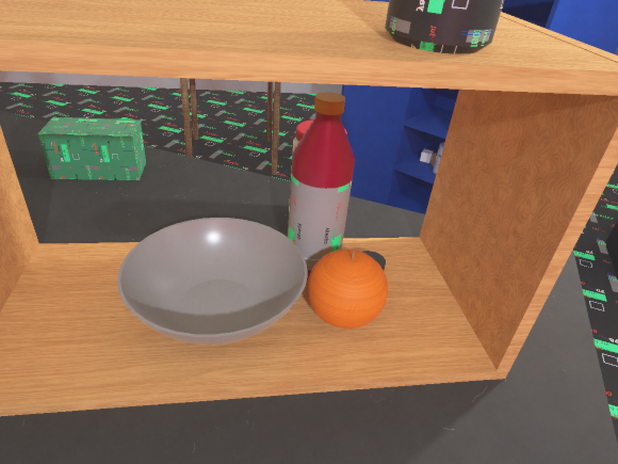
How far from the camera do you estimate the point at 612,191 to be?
226.6 cm

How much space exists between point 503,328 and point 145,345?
0.350 meters

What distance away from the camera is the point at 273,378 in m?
0.421

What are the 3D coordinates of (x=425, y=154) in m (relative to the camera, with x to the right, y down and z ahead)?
(0.483, -0.321, 1.872)

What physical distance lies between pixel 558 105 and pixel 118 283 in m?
0.415

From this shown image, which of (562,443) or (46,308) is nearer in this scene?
(562,443)

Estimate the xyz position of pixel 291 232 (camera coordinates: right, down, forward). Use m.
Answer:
(-0.020, 0.000, 0.522)

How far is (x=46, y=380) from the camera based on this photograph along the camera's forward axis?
400 mm

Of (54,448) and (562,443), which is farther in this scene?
(562,443)

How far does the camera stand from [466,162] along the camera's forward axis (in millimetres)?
506

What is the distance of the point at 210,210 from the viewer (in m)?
0.676

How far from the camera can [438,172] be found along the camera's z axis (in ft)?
1.884

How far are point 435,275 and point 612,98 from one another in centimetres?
30.0

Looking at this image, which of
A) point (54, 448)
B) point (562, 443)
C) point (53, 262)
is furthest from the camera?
point (53, 262)

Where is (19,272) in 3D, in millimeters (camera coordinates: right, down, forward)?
(-322, 45, 505)

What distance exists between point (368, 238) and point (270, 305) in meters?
0.198

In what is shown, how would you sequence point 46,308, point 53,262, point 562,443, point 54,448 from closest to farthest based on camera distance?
1. point 54,448
2. point 562,443
3. point 46,308
4. point 53,262

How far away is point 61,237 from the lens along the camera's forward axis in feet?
1.949

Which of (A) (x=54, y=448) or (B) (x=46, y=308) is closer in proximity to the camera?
(A) (x=54, y=448)

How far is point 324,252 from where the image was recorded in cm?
51.9

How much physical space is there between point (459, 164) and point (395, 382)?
25.4 centimetres

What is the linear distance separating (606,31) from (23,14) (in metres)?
1.382

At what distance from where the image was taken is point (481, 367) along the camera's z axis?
45.1cm
